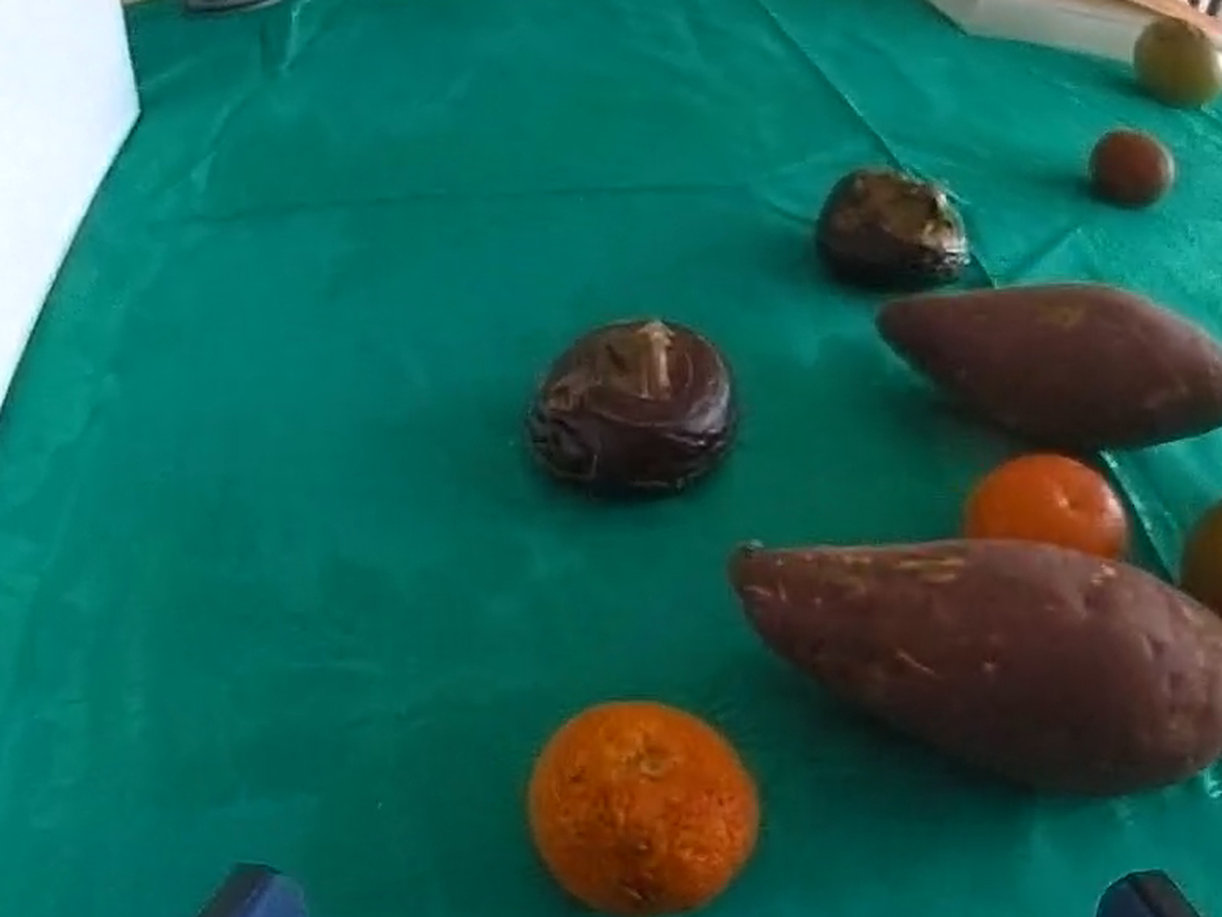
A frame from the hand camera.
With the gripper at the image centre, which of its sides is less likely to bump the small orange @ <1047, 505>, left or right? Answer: left
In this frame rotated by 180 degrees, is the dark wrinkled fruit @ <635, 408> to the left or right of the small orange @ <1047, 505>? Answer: right
